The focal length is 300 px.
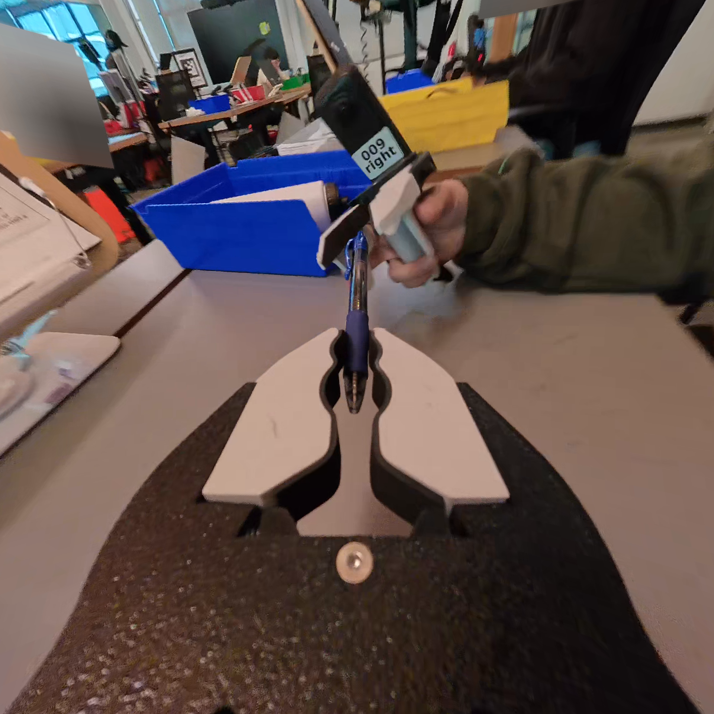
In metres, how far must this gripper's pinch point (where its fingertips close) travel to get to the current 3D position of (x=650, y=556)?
0.19

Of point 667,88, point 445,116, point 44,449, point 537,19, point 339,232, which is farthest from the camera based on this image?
point 667,88

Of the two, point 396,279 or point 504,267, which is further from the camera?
point 504,267

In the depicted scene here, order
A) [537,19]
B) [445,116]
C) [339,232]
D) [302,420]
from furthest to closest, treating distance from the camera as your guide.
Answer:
[537,19] > [445,116] > [339,232] > [302,420]

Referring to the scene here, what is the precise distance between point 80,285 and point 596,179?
0.50 m

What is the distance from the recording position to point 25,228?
267 mm

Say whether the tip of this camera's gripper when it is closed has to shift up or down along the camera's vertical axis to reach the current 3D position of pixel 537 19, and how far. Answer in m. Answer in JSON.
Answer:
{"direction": "up", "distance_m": 1.002}

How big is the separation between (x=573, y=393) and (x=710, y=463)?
7.6 centimetres

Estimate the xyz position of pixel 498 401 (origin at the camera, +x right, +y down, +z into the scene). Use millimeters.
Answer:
(109, 34, 230)

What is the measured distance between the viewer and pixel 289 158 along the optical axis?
1.638ft

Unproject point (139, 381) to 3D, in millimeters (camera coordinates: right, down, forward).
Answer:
(-225, 26, 310)

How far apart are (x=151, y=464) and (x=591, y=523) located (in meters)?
0.28

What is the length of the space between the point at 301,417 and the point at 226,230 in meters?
0.39

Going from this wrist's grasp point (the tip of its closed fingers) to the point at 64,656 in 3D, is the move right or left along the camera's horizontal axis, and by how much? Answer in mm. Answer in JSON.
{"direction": "left", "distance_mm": 41}

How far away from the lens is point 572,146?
2.640 feet

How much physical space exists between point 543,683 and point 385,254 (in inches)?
10.67

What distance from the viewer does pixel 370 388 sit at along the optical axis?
0.26 meters

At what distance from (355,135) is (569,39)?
86.2 centimetres

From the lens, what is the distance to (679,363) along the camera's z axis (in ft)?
0.75

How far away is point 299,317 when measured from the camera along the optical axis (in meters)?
0.35

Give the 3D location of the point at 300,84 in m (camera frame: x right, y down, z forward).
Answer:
(-0.816, -3.924, 4.310)

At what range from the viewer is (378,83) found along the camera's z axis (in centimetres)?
352.7

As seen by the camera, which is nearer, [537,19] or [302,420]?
[302,420]

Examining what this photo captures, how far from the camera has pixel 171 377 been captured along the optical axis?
1.007 ft

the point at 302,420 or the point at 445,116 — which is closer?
the point at 302,420

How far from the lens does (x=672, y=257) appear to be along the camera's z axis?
0.876 feet

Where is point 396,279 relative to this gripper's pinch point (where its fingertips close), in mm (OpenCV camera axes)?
(38, -62, 136)
